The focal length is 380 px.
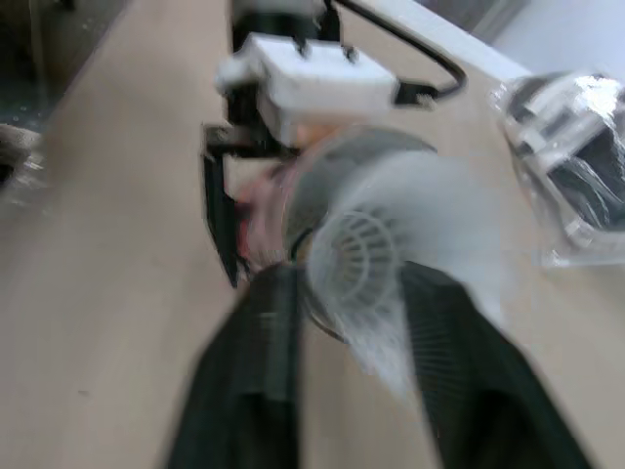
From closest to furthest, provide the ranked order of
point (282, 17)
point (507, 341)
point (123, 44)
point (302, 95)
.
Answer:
1. point (507, 341)
2. point (302, 95)
3. point (282, 17)
4. point (123, 44)

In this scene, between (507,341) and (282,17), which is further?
(282,17)

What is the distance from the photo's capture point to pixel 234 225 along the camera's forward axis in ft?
0.61

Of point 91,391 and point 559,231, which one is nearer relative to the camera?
point 91,391

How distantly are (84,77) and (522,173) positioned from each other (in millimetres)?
468

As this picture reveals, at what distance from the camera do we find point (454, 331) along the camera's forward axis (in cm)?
6.9

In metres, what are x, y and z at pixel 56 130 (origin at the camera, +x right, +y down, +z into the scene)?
(-0.161, -0.067, 0.234)

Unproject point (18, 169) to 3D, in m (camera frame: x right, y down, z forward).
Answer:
(-0.168, -0.039, 0.213)

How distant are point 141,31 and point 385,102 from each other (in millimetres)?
272

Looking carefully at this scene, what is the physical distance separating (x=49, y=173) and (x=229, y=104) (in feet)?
0.40

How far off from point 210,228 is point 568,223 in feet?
1.33

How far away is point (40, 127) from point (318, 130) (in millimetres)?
199

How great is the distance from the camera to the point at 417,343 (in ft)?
0.27

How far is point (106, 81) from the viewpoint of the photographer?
10.60 inches

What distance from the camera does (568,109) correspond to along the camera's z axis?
0.44 meters

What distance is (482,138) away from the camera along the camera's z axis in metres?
0.48

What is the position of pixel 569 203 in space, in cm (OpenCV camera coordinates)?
(28.4, -3.8, 41.9)

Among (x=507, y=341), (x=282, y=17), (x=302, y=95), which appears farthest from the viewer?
(x=282, y=17)

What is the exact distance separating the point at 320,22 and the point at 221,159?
0.265ft

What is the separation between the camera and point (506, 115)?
19.98 inches

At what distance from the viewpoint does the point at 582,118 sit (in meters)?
0.43

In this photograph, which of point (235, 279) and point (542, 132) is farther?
point (542, 132)

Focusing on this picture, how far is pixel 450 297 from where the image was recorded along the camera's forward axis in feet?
0.25
